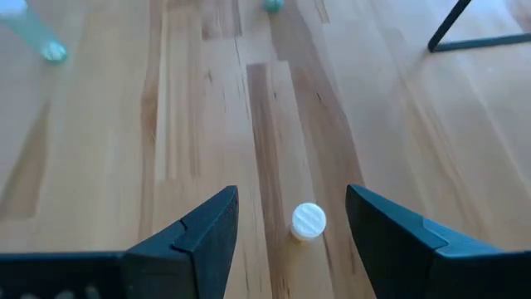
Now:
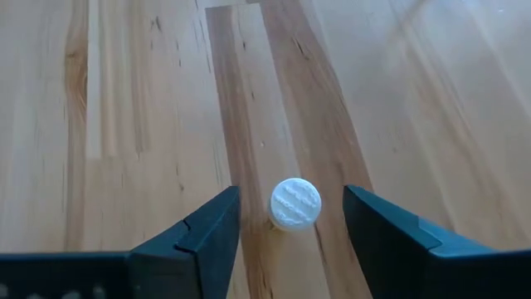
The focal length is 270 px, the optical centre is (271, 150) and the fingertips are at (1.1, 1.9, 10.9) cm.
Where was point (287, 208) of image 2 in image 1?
[303, 223]
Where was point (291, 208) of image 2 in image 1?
[306, 224]
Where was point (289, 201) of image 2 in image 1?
[305, 218]
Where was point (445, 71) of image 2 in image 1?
[438, 119]
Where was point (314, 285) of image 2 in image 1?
[322, 287]
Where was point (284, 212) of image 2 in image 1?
[301, 226]
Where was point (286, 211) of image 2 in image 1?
[303, 225]
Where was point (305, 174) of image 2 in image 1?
[319, 201]
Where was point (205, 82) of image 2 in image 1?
[244, 125]
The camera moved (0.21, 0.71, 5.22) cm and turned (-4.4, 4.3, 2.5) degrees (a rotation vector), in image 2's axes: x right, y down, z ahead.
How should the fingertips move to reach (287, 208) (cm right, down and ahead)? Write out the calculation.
Match in image 1: (303, 223)
Lens distortion: small
Corrected for the turn = (303, 223) rotated by (4.4, -4.3, -2.5) degrees = (285, 200)
Shift in y = 200 − 208 = -8 px, too small to triangulate
Estimated depth ≈ 9.5 cm
Right of the camera = (x − centre x) × depth ÷ focal length = (287 − 271) × 9.5 ÷ 270 = 0.6 cm
Down from the camera = (y − centre y) × depth ÷ focal length = (208 − 150) × 9.5 ÷ 270 = 2.0 cm
Offset = (right, down, depth) − fingertips = (0.6, 2.0, 9.5) − (1.1, 1.9, 10.9) = (-0.5, 0.1, -1.4) cm
Is that point where the fingertips would close? yes
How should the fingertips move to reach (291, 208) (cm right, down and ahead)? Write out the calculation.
Match in image 1: (306, 224)
Lens distortion: small
Corrected for the turn = (306, 224) rotated by (4.4, -4.3, -2.5) degrees = (288, 201)
Shift in y = 201 − 208 = -7 px, too small to triangulate
Estimated depth ≈ 9.5 cm
Right of the camera = (x − centre x) × depth ÷ focal length = (291 − 271) × 9.5 ÷ 270 = 0.7 cm
Down from the camera = (y − centre y) × depth ÷ focal length = (208 − 150) × 9.5 ÷ 270 = 2.0 cm
Offset = (right, down, depth) − fingertips = (0.7, 2.0, 9.5) − (1.1, 1.9, 10.9) = (-0.4, 0.1, -1.4) cm
Is that point where the fingertips would close? yes
